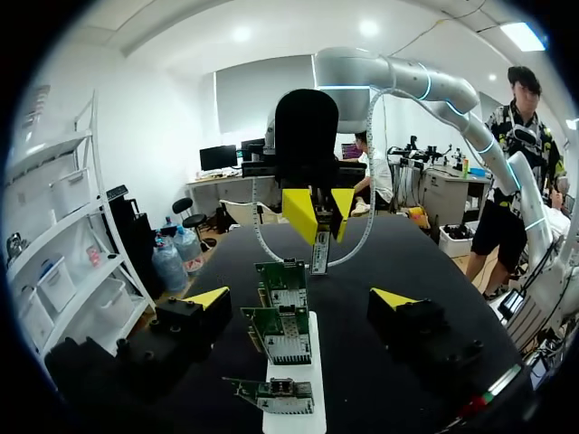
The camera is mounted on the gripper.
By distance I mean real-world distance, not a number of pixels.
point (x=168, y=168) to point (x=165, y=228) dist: 89.1 cm
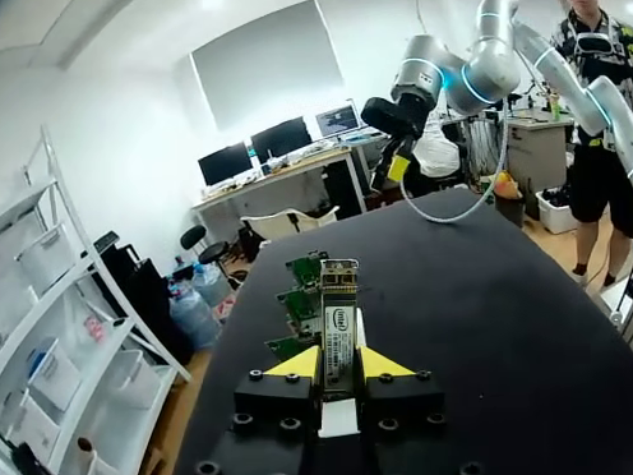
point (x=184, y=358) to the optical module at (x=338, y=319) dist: 191.6 cm
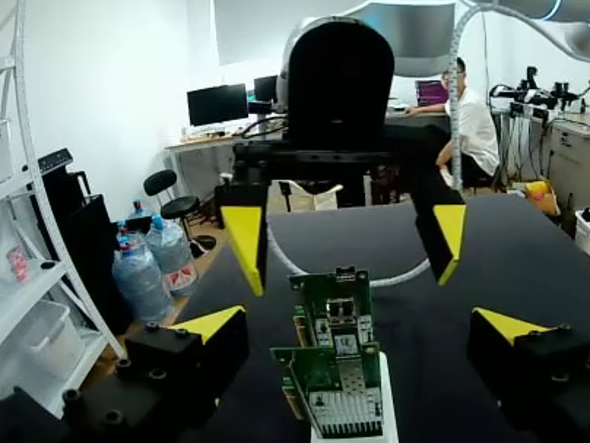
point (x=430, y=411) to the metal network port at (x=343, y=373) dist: 14.8 cm
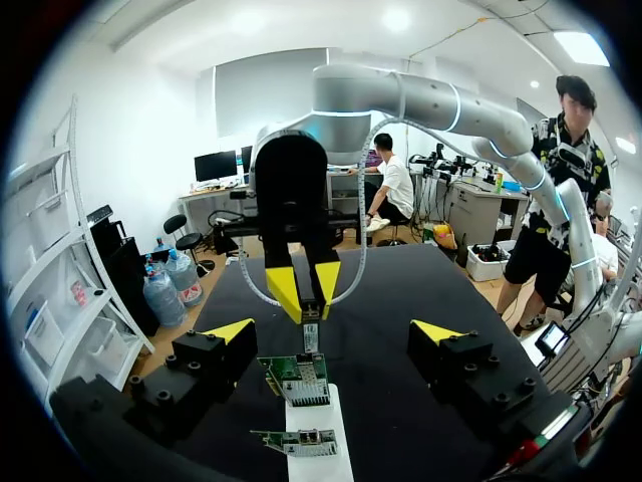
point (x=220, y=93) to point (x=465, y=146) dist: 366.7 cm
